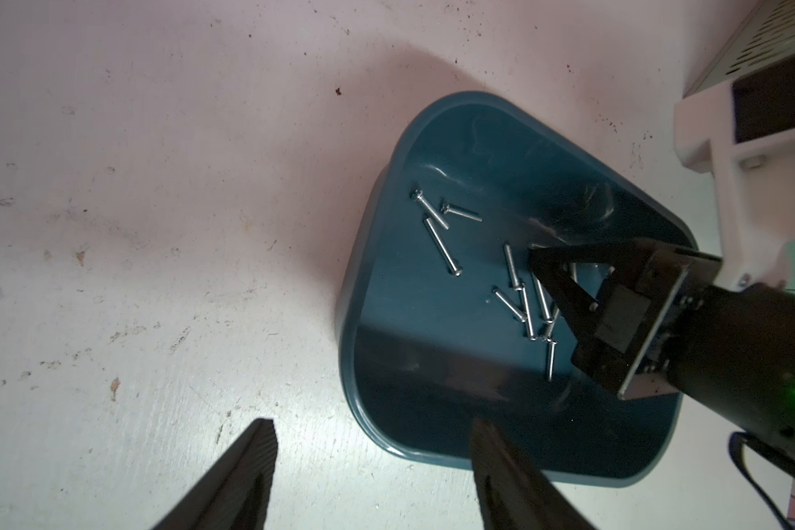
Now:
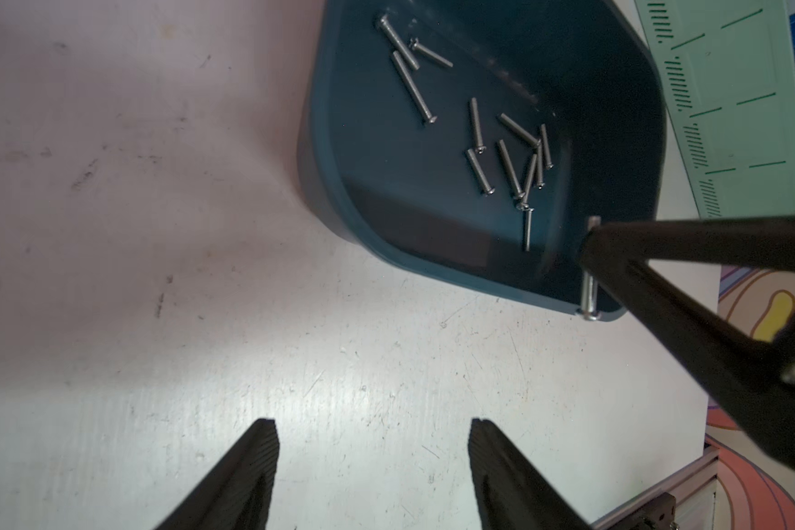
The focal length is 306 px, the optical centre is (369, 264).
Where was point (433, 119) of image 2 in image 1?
[459, 272]
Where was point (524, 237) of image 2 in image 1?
[547, 368]
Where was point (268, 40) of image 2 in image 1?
[321, 222]
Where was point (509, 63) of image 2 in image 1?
[538, 212]
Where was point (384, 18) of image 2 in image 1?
[420, 193]
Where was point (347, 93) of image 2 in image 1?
[383, 256]
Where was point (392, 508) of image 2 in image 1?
out of view
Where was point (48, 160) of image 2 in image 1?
[158, 330]
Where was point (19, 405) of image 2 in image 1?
[117, 508]
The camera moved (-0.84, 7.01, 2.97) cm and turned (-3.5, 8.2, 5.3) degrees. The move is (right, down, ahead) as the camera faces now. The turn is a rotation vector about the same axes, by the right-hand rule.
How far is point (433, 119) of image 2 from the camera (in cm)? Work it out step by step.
Match in image 1: (459, 272)
Lens distortion: small, but non-square pixels can throw off triangulation
Depth by eye ≈ 18.5 cm
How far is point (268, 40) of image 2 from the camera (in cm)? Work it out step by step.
Match in image 1: (321, 222)
Lens distortion: small, but non-square pixels can throw off triangulation
Depth by eye ≈ 14.7 cm
